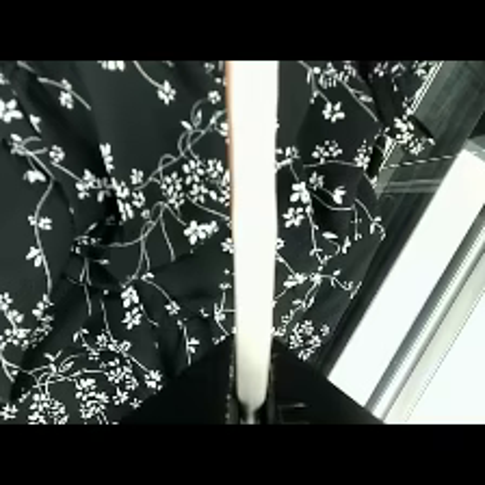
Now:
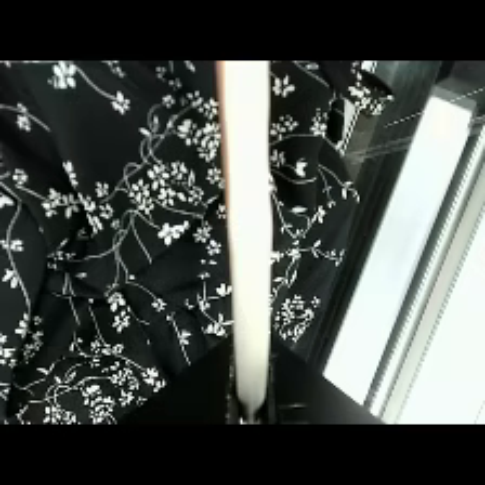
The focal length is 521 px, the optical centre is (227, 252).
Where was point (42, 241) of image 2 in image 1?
[71, 222]
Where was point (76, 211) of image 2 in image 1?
[109, 195]
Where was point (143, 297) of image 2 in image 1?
[158, 298]
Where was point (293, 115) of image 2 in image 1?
[338, 142]
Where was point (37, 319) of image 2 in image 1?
[49, 303]
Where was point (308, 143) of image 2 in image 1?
[349, 173]
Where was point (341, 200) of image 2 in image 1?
[367, 234]
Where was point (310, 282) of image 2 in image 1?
[323, 310]
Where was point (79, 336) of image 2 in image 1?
[85, 327]
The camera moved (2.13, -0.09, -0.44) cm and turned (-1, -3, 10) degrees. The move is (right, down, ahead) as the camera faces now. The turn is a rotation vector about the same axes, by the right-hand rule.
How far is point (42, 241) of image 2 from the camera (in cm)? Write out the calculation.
Match in image 1: (71, 222)
Lens distortion: small
Without the rotation = (71, 222) rotated by (1, 3, -10) degrees = (96, 238)
Disparity in x = 96 - 42 = 54 px
Pixels from centre = 96 - 227 = -131 px
Depth = (focal length × move right - pixels from centre × move ahead) / disparity = (521 × 2.13 - (-131) × (-0.44)) / 54 = (1109.73 - 57.64) / 54 = 1052.09 / 54 = 19.5 cm
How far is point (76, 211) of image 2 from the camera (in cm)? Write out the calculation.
Match in image 1: (109, 195)
Lens distortion: small
Without the rotation = (109, 195) rotated by (1, 3, -10) degrees = (128, 205)
Disparity in x = 128 - 76 = 52 px
Pixels from centre = 128 - 227 = -99 px
Depth = (focal length × move right - pixels from centre × move ahead) / disparity = (521 × 2.13 - (-99) × (-0.44)) / 52 = (1109.73 - 43.56) / 52 = 1066.17 / 52 = 20.5 cm
